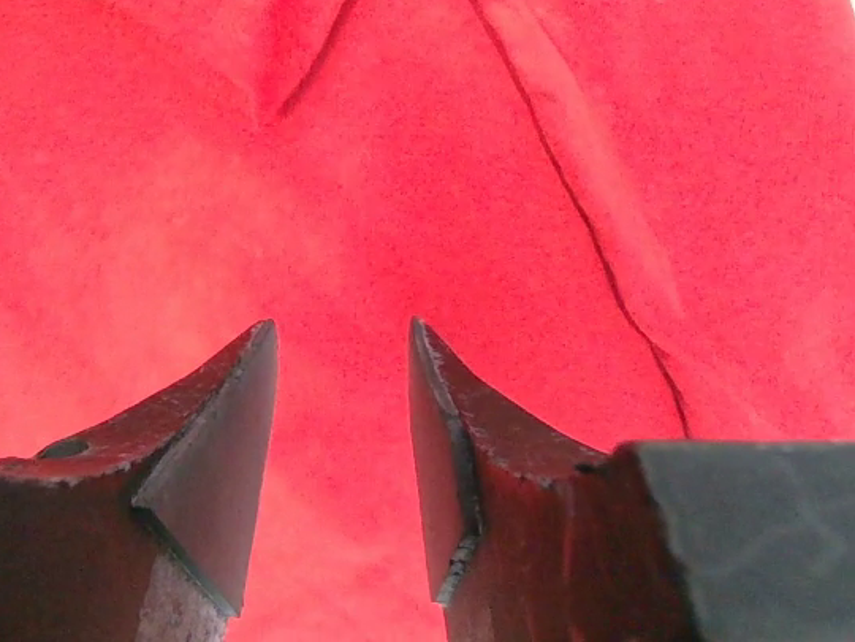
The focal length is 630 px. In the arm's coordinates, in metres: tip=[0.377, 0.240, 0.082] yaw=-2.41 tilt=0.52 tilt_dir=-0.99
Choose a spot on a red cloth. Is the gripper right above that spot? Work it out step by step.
Red cloth: at (157, 114)
Where the gripper would land: (332, 248)
Error right in the picture ≈ -0.051 m
Error up in the picture ≈ 0.045 m
Picture right, in the arm's axes = (cos(yaw), sin(yaw)) = (cos(-2.41), sin(-2.41)) = (-0.744, -0.668)
Picture up, in the arm's axes = (-sin(yaw), cos(yaw)) = (0.668, -0.744)
Move = error right × picture right + error up × picture up = -0.051 × (-0.744, -0.668) + 0.045 × (0.668, -0.744) = (0.068, 0.001) m
New position = tip + move = (0.377, 0.240) + (0.068, 0.001) = (0.445, 0.241) m
Length of the move = √(0.068² + 0.001²) = 0.068 m
Lined up (within 0.02 m)? 0.068 ≥ 0.02, so no
